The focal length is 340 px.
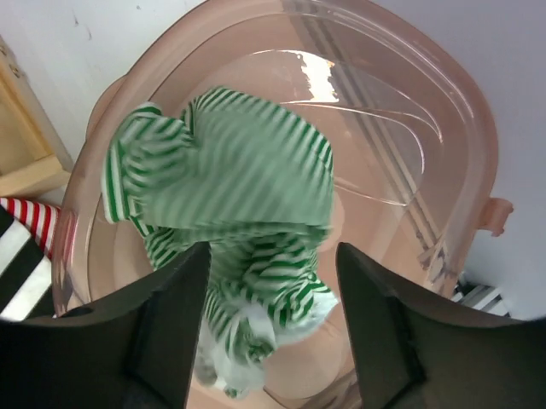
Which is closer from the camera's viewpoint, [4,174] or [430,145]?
[4,174]

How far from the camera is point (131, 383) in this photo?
0.235 ft

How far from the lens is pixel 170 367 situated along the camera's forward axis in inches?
3.80

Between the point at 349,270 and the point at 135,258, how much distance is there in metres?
0.276

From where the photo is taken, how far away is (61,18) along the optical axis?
354 mm

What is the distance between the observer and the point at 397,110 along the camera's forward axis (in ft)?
1.301

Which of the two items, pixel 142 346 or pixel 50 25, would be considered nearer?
pixel 142 346

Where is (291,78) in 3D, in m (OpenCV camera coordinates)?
(0.017, -0.151, 0.390)

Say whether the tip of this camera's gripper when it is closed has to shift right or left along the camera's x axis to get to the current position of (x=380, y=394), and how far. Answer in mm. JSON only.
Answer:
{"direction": "right", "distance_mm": 31}

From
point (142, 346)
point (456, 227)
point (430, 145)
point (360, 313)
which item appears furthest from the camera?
point (430, 145)

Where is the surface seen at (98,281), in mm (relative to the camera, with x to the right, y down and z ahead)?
(-147, 61, 274)

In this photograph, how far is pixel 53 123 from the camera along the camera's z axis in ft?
1.118

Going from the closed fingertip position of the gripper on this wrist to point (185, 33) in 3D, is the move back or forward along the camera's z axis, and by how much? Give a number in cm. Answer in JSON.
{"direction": "forward", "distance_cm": 12.6}

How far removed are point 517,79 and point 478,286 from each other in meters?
0.309

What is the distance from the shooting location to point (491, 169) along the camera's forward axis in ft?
1.132

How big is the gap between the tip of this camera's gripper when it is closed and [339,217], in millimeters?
276

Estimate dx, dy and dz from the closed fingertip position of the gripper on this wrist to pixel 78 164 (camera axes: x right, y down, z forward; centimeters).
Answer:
(-14.3, -5.2, 9.3)

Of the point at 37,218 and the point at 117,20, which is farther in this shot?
the point at 117,20

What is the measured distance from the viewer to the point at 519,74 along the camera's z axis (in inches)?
11.86

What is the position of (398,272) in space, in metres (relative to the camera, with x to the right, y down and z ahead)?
(0.144, 0.075, 0.392)

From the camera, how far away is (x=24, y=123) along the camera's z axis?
291mm

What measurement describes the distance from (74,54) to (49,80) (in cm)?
3.8

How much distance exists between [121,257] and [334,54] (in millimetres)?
318

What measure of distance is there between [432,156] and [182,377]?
1.243 feet

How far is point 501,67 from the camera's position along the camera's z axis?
312 millimetres

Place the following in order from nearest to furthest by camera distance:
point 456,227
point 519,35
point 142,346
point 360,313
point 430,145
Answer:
point 142,346
point 360,313
point 519,35
point 456,227
point 430,145
